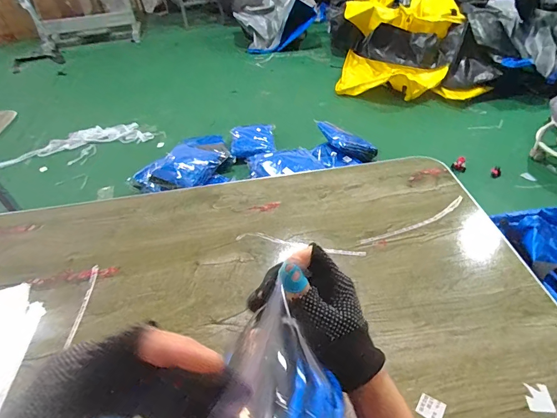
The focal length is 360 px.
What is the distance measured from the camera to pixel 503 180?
145.0cm

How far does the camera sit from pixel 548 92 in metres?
1.723

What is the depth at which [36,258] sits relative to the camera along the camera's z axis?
708mm

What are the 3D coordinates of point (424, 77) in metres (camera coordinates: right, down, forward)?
(0.827, -0.741, 1.981)

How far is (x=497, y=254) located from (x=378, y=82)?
171.3 centimetres

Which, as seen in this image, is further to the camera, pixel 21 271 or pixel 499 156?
pixel 499 156

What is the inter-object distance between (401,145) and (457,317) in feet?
4.388

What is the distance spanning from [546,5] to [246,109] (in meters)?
1.603

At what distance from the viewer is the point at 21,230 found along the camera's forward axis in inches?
30.50

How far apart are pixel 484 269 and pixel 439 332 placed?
151 mm

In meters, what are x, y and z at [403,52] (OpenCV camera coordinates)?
(0.766, -0.957, 2.156)

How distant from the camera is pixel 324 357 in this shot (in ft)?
0.973

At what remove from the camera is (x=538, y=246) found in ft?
1.993

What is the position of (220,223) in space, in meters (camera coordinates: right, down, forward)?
(-0.116, 0.029, 0.746)

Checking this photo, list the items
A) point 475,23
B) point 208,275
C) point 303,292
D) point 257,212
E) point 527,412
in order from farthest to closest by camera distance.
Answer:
point 475,23, point 257,212, point 208,275, point 527,412, point 303,292

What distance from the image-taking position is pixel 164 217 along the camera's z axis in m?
0.785

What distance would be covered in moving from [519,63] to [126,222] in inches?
82.57

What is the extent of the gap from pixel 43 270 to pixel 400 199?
2.295 ft

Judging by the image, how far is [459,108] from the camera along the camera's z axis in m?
1.907

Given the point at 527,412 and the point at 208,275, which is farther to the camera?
the point at 208,275

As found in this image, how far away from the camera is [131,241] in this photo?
0.732 metres

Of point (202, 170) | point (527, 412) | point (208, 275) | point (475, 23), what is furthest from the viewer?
point (475, 23)

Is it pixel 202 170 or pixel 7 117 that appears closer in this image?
pixel 7 117
